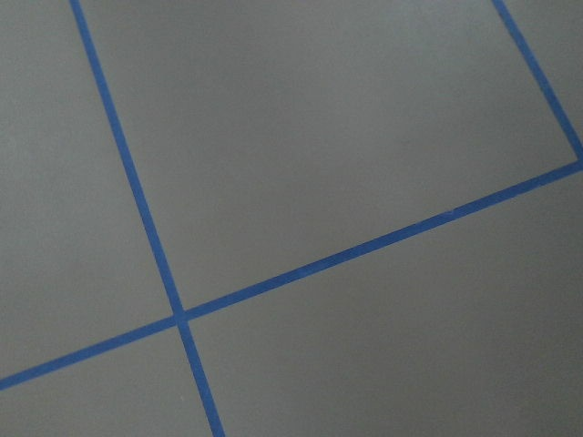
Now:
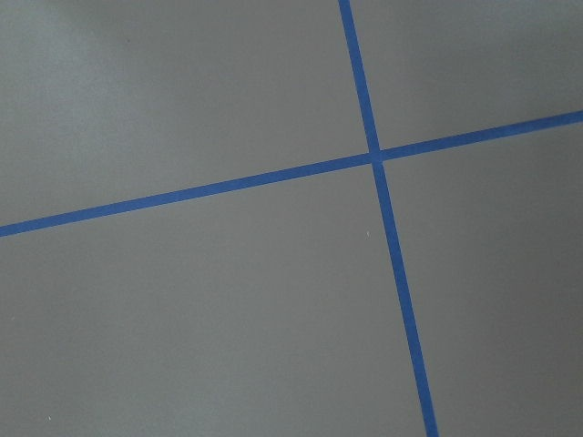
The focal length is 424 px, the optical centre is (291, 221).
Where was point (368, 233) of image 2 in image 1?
[184, 397]
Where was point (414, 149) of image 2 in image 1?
[217, 304]
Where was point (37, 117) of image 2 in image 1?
out of view
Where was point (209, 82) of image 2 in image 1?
[14, 267]
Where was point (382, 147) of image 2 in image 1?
[185, 308]
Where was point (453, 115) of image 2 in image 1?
[249, 264]
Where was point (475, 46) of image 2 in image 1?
[261, 195]
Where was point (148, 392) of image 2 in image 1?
out of view
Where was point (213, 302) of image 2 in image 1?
out of view
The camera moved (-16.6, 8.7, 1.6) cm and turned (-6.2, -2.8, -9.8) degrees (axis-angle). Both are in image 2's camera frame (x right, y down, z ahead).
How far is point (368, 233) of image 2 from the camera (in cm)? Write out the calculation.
In image 1: (184, 397)
Lens distortion: small
Without the rotation = (184, 397) rotated by (6.2, 2.8, 9.8) degrees = (186, 326)
Disparity in x = 186 - 368 = -182 px
Pixels from centre = 186 - 291 = -105 px
Depth = (focal length * move right - pixels from centre * move ahead) / disparity = (424 * (-16.6) - (-105) * 1.6) / (-182) = (-7038.4 - (-168)) / (-182) = -6870.4 / (-182) = 37.7 cm
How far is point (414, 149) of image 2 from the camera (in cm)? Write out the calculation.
In image 1: (217, 304)
Lens distortion: small
Without the rotation = (217, 304) rotated by (6.2, 2.8, 9.8) degrees = (230, 245)
Disparity in x = 230 - 414 = -184 px
Pixels from centre = 230 - 291 = -61 px
Depth = (focal length * move right - pixels from centre * move ahead) / disparity = (424 * (-16.6) - (-61) * 1.6) / (-184) = (-7038.4 - (-97.6)) / (-184) = -6940.8 / (-184) = 37.7 cm
